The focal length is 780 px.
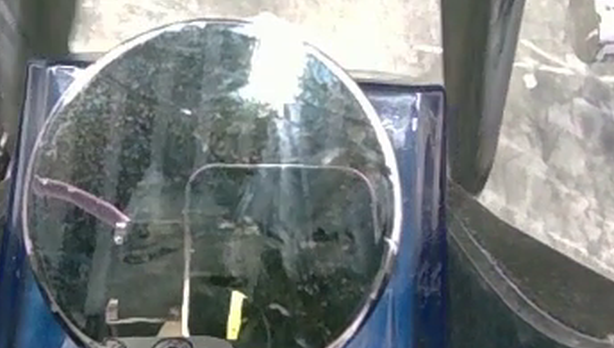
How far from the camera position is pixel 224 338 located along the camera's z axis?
0.310 feet

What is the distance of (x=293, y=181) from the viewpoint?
0.324ft

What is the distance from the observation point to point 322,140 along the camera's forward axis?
100mm

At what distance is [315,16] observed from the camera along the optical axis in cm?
41.2

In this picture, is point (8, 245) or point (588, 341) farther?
point (8, 245)

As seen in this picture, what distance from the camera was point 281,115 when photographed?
10.1 cm

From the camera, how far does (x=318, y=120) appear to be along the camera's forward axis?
0.331ft

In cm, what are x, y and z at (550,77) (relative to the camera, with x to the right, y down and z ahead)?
(12.6, -5.1, 40.6)

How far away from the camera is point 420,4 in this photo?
16.35 inches

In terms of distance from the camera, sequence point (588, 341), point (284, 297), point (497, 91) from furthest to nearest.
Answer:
point (497, 91)
point (284, 297)
point (588, 341)

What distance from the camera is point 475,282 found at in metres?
0.093

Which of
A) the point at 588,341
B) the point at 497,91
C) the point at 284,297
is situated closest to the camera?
the point at 588,341

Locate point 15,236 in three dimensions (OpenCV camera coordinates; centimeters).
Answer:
(-4.1, 0.9, 10.7)

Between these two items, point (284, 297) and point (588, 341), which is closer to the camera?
point (588, 341)

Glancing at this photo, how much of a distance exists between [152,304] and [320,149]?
28 mm

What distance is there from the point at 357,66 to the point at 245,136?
0.312 metres

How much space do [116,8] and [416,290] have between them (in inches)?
13.48

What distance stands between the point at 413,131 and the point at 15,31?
77 millimetres

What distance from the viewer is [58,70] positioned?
10.6 centimetres

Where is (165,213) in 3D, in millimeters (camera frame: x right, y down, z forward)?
(-18, 5, 97)

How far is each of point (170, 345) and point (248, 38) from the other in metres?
0.040

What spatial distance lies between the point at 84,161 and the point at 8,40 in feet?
0.176
